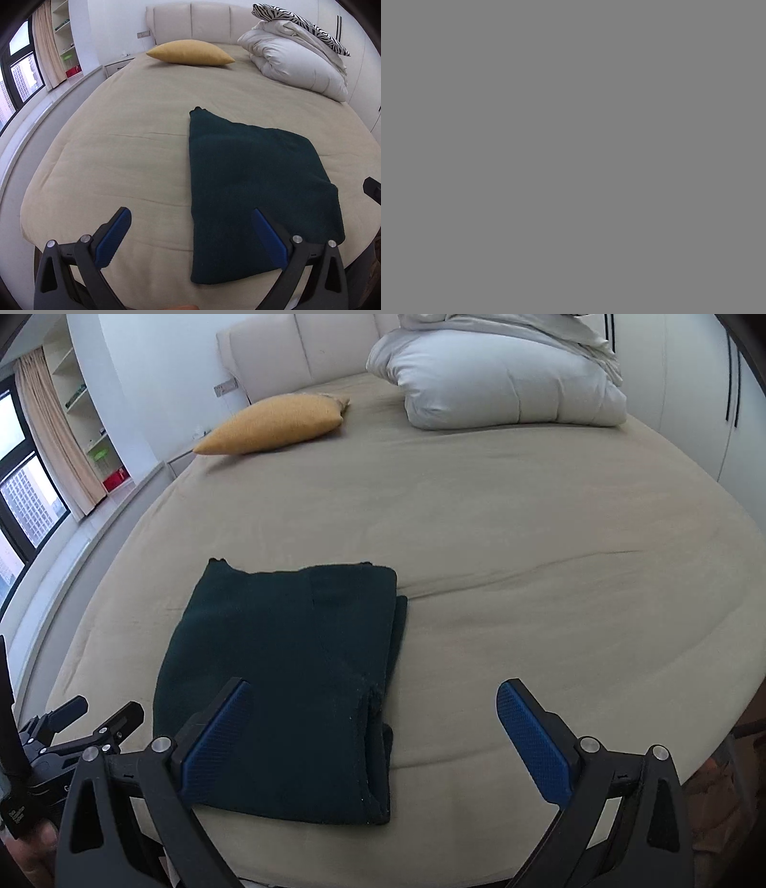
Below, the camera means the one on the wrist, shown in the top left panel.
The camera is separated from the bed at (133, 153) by 0.243 m.
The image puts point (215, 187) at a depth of 0.184 m.
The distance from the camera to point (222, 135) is 0.245 m.
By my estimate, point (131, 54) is 1.411 m from the camera.
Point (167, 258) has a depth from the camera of 0.143 m.
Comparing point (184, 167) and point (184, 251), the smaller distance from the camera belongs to point (184, 251).
